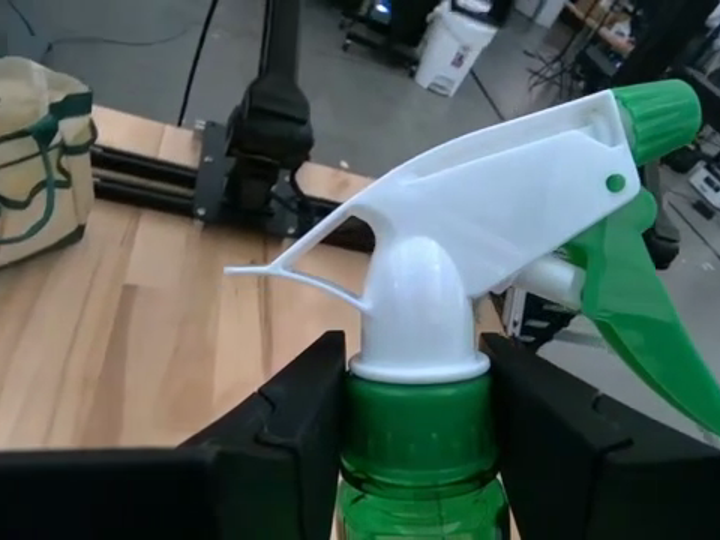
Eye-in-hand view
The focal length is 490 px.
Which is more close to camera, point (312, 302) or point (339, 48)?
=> point (312, 302)
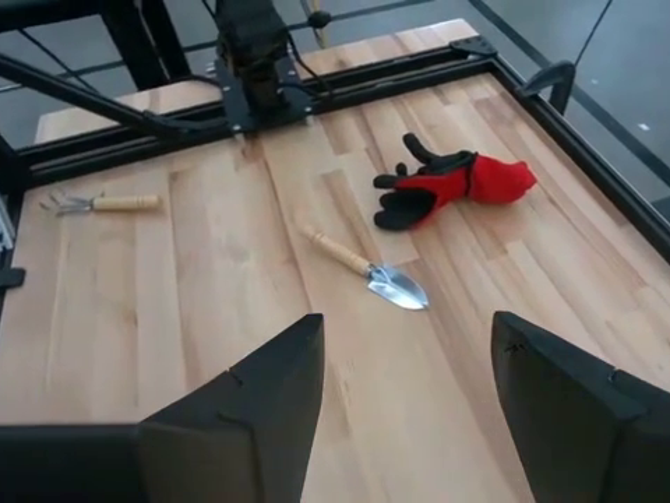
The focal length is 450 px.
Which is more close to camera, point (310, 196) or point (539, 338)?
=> point (539, 338)
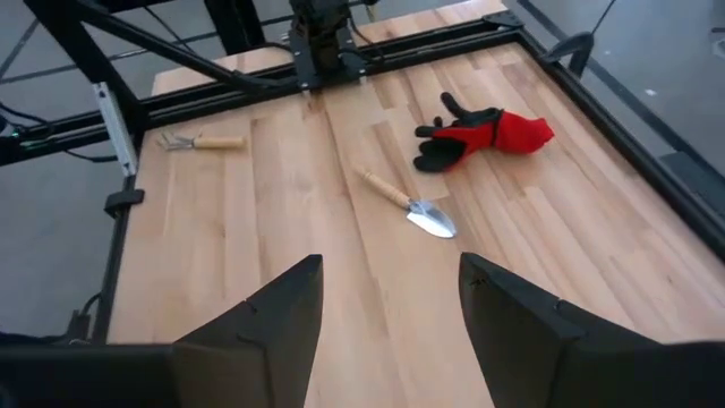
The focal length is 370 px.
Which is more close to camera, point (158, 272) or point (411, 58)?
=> point (158, 272)
